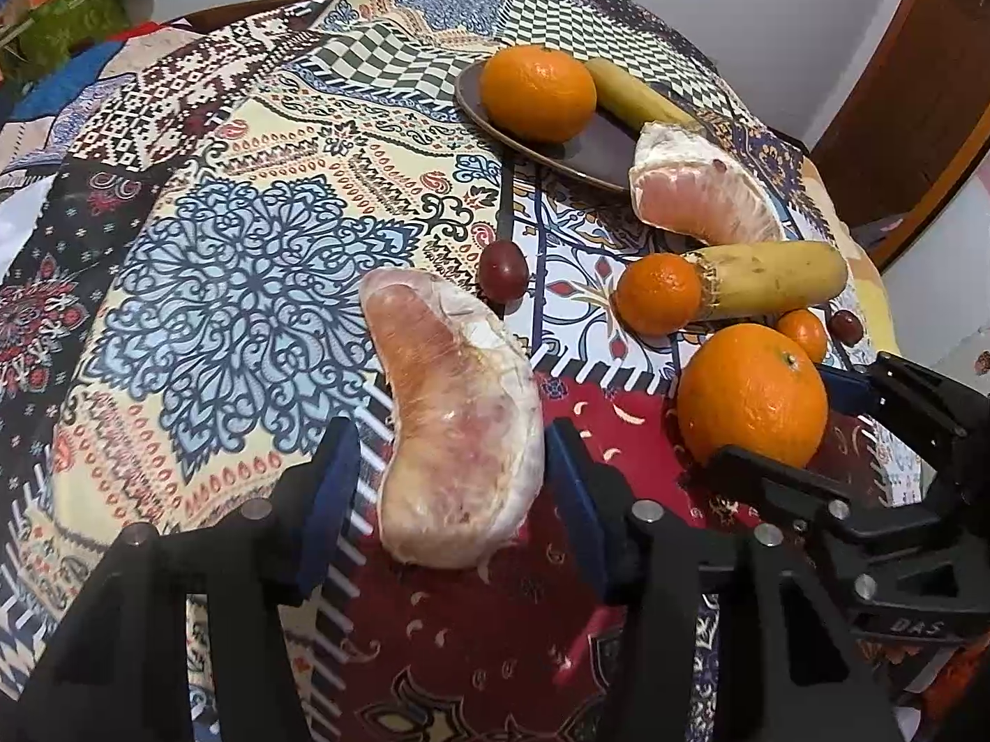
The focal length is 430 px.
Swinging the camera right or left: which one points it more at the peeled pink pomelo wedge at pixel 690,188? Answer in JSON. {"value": "right"}
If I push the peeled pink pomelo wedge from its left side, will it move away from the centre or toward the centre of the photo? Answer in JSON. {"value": "away from the centre"}
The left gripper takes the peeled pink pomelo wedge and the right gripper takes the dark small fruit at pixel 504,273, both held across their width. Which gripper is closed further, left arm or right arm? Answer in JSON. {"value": "right arm"}
